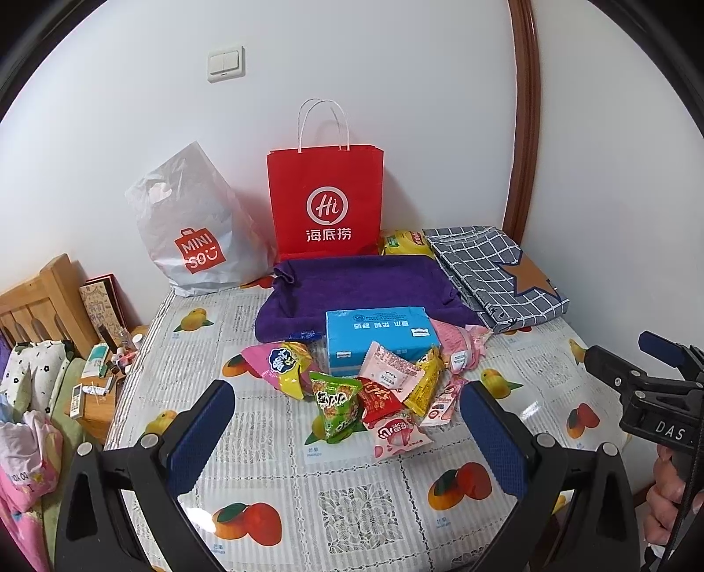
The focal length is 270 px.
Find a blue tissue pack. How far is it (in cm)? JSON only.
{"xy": [404, 330], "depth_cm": 36.9}
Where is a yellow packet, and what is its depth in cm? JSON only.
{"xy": [431, 364], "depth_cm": 32.5}
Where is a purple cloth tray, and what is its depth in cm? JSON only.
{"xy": [311, 287], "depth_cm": 55.5}
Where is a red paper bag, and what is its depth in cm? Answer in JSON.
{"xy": [326, 191], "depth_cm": 50.3}
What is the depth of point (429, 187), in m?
0.65
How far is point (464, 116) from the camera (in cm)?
53.3
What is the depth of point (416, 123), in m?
0.54
